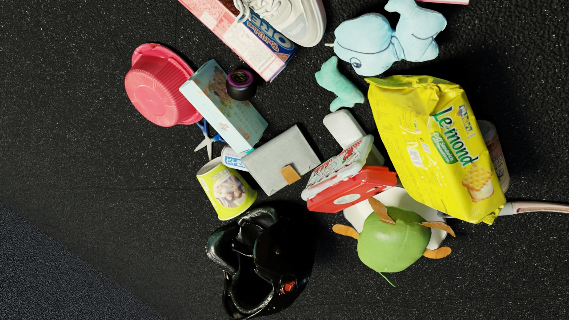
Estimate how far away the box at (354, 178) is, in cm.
74.1
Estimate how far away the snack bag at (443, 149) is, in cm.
59.9
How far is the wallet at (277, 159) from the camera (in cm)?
80.6
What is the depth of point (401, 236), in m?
0.718
